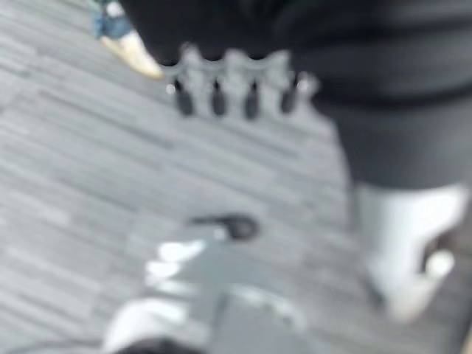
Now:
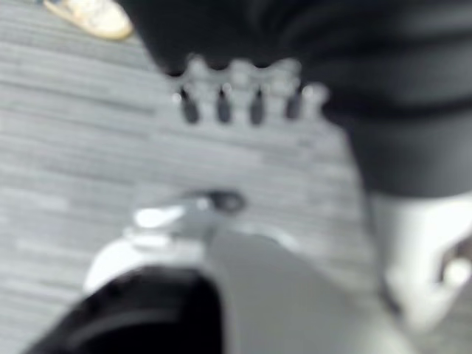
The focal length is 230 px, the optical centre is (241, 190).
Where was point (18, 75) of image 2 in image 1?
[56, 90]
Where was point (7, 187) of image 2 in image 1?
[14, 191]
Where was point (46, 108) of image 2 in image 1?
[75, 125]
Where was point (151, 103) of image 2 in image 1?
[174, 138]
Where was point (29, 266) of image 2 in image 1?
[11, 275]
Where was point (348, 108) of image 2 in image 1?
on the gripper
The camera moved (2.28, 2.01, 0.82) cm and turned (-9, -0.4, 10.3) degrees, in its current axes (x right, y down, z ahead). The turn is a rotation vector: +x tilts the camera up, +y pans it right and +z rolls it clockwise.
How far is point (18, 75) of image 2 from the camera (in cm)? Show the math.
In image 1: (56, 90)
Lens distortion: small
Corrected for the turn = (56, 90) rotated by (9, 0.4, -10.3) degrees = (26, 83)
Disparity in x = 26 - 18 = 8 px, too small to triangulate
Depth by eye ≈ 61.8 cm
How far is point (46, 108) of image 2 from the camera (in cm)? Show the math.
In image 1: (75, 125)
Lens distortion: small
Corrected for the turn = (75, 125) rotated by (9, 0.4, -10.3) degrees = (57, 117)
Disparity in x = 57 - 46 = 11 px
Pixels from centre = 57 - 241 = -184 px
Depth = (focal length * move right - pixels from centre * move ahead) / disparity = (230 * 2.28 - (-184) * 0.82) / 11 = (524.4 - (-150.88)) / 11 = 675.28 / 11 = 61.4 cm
